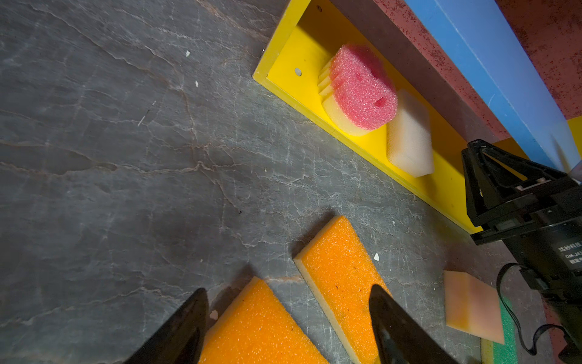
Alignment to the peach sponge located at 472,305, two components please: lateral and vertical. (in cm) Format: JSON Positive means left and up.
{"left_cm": -25.5, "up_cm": -18.2}
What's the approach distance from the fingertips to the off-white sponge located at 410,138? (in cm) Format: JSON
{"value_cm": 21.2}
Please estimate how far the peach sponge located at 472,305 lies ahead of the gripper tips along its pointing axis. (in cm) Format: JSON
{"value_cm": 11.6}
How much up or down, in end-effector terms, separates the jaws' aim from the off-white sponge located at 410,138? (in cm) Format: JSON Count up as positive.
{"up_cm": 1.0}
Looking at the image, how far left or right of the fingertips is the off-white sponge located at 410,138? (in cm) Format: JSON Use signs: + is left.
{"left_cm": -17.0}
